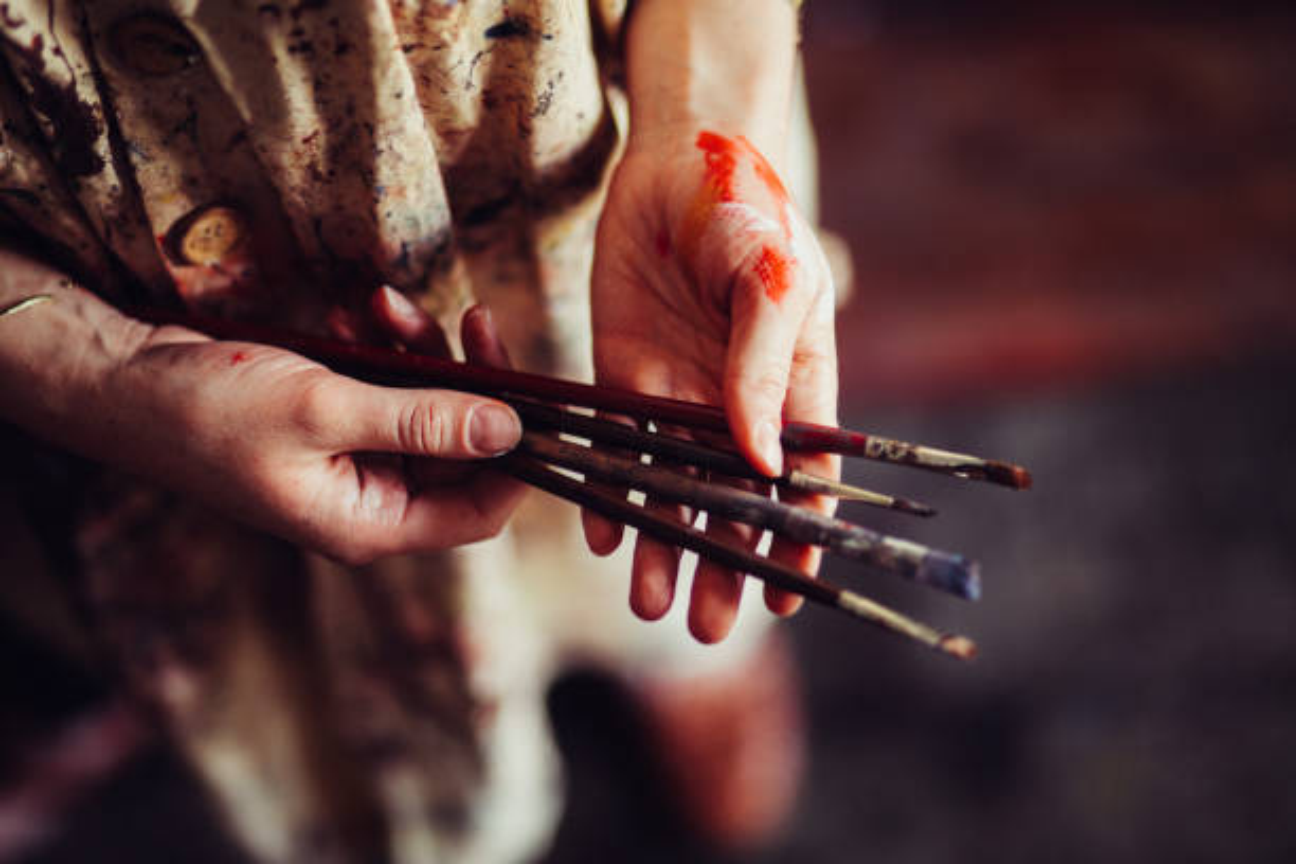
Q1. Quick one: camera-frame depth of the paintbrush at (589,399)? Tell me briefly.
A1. Close to 39.4cm.

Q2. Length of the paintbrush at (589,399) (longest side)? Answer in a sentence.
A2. I'd say 30.0cm.

